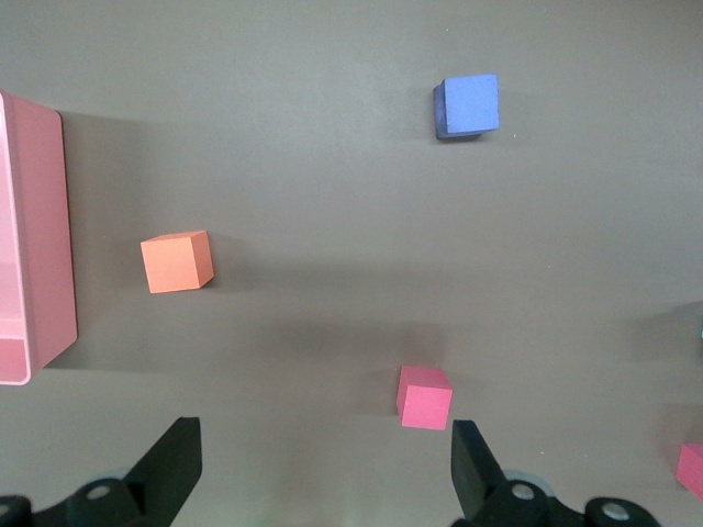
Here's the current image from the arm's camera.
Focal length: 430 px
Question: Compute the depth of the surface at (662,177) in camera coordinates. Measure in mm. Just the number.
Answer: 550

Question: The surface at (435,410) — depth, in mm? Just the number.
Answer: 549

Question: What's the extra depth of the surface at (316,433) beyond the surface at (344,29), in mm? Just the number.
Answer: 117

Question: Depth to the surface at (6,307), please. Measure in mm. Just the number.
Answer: 561

